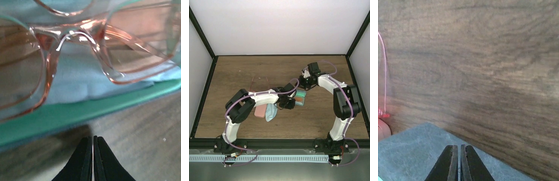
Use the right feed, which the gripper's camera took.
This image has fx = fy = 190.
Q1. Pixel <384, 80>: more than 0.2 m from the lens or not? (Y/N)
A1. Y

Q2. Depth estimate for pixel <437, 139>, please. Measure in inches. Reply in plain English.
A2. Pixel <437, 139> is at a depth of 6.4 in.

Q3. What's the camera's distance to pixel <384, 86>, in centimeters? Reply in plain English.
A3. The camera sees pixel <384, 86> at a depth of 26.9 cm.

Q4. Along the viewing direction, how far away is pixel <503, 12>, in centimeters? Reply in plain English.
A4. Pixel <503, 12> appears at a camera distance of 14.9 cm.

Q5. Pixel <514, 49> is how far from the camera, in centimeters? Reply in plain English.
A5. The depth of pixel <514, 49> is 14.9 cm.

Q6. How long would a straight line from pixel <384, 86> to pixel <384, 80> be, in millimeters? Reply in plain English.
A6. Pixel <384, 86> and pixel <384, 80> are 10 mm apart.

